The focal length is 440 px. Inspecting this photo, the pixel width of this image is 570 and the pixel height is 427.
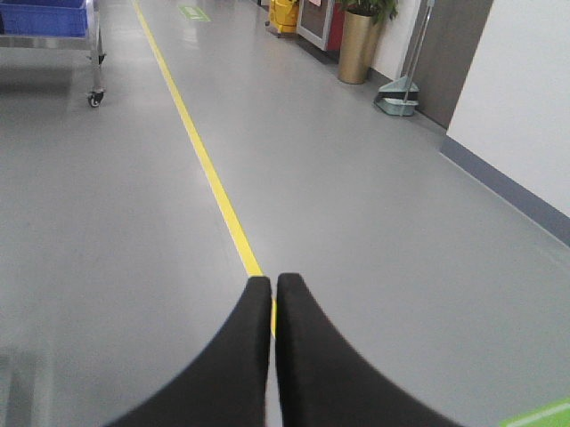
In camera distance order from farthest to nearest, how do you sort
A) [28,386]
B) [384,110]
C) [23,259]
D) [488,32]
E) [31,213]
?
[384,110], [488,32], [31,213], [23,259], [28,386]

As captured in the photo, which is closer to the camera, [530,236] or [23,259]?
[23,259]

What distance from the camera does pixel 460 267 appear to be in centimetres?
175.5

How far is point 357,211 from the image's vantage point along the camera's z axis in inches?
79.28

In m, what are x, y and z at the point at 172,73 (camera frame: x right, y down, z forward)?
(-0.763, -0.900, 3.294)

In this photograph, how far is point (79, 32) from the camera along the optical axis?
8.136ft

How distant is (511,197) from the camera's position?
2.240 m

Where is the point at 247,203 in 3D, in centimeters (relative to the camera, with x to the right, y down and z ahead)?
(-12.3, 4.2, 195.4)

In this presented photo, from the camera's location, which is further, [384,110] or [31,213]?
[384,110]

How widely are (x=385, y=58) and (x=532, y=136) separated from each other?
1653mm

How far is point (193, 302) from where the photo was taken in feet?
4.700

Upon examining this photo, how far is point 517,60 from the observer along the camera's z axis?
213.8 cm

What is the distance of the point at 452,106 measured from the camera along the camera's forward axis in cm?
288.3

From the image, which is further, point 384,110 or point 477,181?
point 384,110

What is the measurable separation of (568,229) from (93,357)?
198.9 centimetres

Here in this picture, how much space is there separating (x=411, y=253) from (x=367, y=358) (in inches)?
23.57

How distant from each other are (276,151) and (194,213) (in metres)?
0.748

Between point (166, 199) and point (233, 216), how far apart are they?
30.9cm

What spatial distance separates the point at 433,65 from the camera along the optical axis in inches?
118.37

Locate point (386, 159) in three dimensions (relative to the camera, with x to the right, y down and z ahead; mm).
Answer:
(633, -195, 2505)

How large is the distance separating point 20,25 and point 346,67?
2.297 metres

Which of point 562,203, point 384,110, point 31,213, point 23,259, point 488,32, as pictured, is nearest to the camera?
point 23,259

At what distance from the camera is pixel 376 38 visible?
348.5 cm
